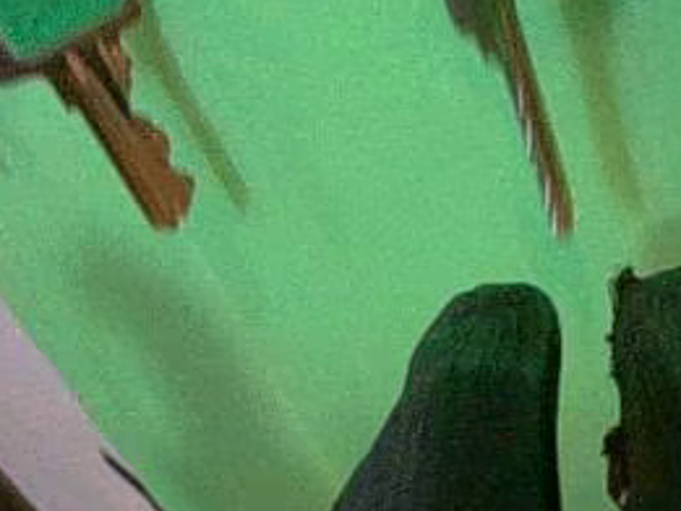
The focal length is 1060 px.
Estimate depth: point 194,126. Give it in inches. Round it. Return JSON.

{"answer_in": 7}

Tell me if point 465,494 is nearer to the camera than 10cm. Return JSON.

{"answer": true}

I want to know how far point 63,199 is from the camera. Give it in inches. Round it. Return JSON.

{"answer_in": 9}

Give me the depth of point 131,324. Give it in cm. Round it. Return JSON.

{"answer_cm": 27}

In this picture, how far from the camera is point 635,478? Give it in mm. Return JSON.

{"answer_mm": 81}

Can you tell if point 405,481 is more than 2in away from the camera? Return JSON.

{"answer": true}

